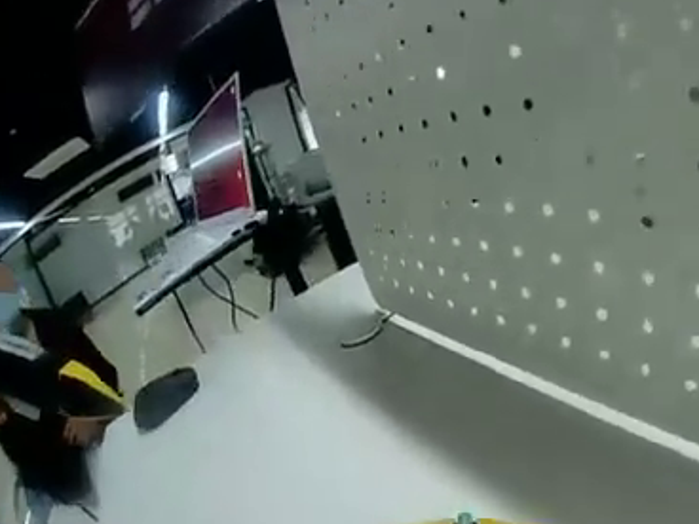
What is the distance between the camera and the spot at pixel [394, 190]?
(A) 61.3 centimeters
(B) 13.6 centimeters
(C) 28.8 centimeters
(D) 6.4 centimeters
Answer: (C)
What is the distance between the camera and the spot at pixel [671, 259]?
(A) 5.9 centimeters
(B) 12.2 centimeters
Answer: (B)
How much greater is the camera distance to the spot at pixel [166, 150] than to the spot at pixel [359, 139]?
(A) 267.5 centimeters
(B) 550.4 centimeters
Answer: (B)
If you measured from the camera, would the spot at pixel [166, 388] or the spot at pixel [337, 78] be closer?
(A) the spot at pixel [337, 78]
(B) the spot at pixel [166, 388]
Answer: (A)
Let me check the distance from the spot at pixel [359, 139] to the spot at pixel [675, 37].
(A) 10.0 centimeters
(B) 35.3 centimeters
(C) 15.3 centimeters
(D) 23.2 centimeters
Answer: (D)
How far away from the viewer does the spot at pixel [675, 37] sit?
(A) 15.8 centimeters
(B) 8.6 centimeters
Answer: (B)
